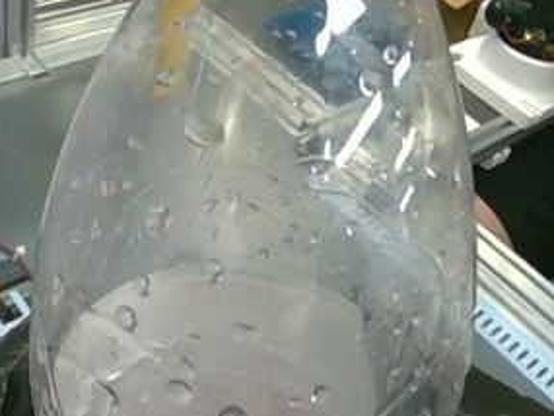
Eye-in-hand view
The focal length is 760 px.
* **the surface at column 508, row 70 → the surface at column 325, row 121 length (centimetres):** 94.6
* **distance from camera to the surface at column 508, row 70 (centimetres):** 96.6
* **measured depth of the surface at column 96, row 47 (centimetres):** 89.8
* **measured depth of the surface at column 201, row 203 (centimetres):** 7.8
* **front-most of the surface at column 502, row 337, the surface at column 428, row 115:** surface at column 428, row 115
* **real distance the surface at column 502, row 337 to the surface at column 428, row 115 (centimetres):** 69.2
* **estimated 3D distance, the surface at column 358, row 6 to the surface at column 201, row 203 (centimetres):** 2.6
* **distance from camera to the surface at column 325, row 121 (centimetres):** 7.9
